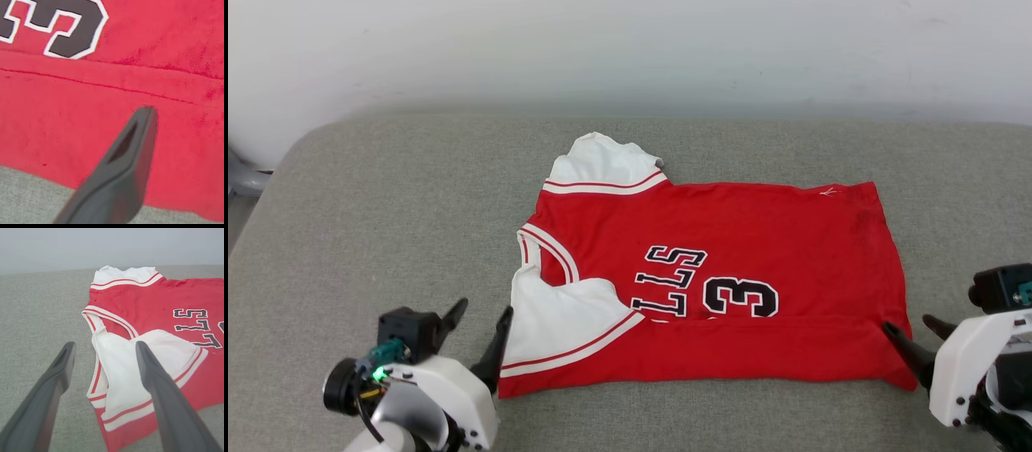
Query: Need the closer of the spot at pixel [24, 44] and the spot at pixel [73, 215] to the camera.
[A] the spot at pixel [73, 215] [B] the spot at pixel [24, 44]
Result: A
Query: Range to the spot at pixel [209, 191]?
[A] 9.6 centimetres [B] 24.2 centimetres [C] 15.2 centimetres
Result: C
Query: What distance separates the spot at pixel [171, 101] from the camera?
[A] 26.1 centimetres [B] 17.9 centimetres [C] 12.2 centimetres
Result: B
